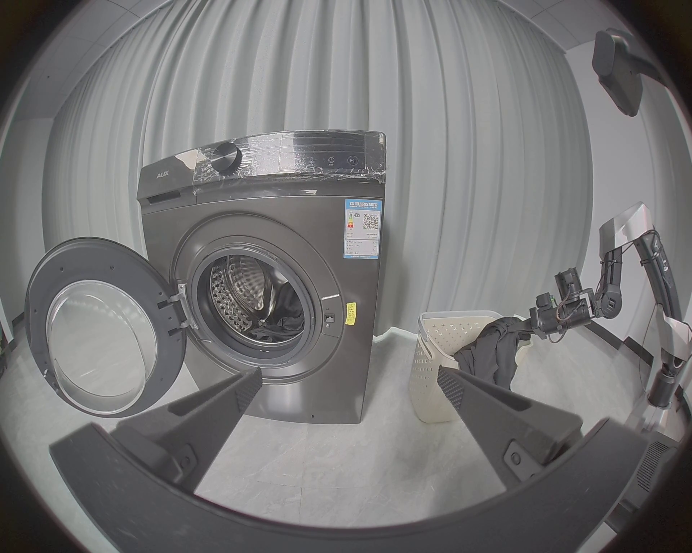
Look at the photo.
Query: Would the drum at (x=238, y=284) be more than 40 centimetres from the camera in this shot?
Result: Yes
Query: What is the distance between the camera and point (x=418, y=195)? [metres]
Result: ~0.866 metres
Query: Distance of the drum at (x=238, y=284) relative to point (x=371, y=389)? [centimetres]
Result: ~68.2 centimetres
